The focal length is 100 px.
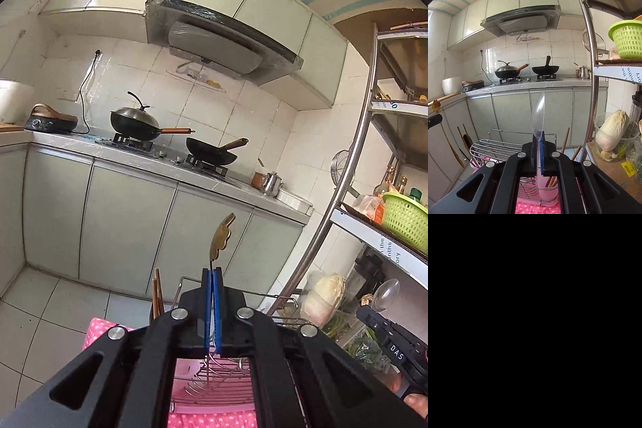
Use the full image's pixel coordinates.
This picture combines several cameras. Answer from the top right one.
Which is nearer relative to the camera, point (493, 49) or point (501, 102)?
point (501, 102)

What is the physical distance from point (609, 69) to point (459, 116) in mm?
1266

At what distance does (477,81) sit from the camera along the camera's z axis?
1.05m

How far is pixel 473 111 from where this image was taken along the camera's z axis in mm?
1050

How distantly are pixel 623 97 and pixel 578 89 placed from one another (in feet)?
1.38

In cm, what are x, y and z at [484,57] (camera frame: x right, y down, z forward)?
(-82.5, -81.1, 135.7)

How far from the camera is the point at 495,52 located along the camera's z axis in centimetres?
132.3

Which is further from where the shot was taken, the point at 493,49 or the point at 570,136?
the point at 493,49

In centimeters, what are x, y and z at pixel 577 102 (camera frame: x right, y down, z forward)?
(39.4, -4.5, 88.6)

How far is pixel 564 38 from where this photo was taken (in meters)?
1.17

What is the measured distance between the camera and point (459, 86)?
1.05 m

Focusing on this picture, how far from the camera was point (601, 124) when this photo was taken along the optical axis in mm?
391

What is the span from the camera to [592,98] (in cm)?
41.3

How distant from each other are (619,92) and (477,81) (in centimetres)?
147.1

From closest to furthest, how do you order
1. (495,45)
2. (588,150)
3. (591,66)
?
(591,66), (588,150), (495,45)

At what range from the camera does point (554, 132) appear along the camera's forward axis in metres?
1.02

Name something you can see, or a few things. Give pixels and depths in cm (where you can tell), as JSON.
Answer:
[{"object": "clear plastic spoon", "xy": [538, 115]}, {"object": "pink dotted cloth", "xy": [531, 209]}, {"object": "steel shelf post", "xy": [593, 79], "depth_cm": 38.4}, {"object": "white holder", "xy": [548, 192], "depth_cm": 17.7}, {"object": "green basket", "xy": [638, 41]}, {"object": "gold leaf utensil", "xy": [435, 106]}]

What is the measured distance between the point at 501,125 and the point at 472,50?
1.44 meters
